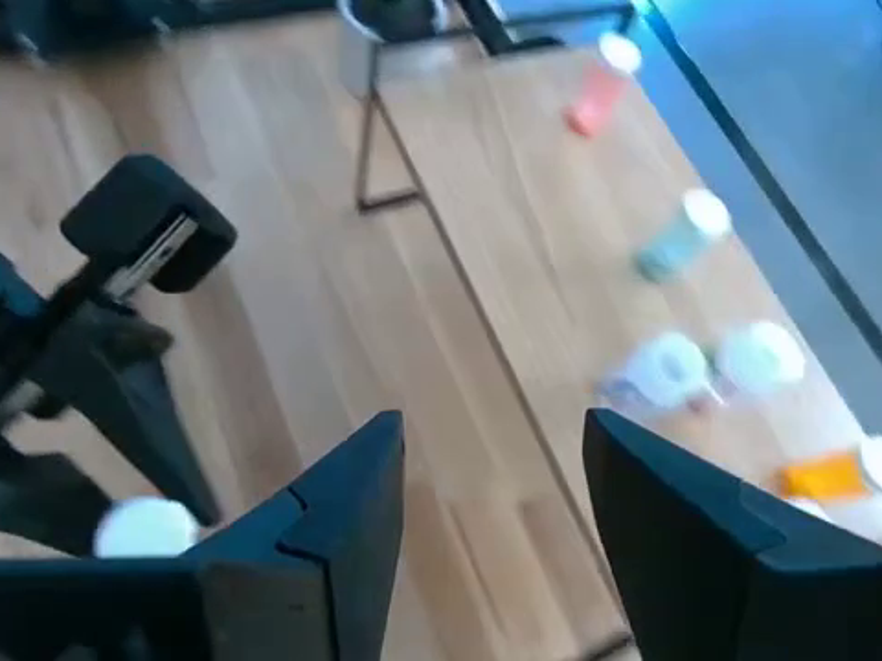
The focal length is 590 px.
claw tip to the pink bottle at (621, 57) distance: 33.0 cm
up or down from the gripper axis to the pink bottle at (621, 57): up
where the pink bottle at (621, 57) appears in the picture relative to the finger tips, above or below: above
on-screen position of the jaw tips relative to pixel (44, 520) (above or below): above
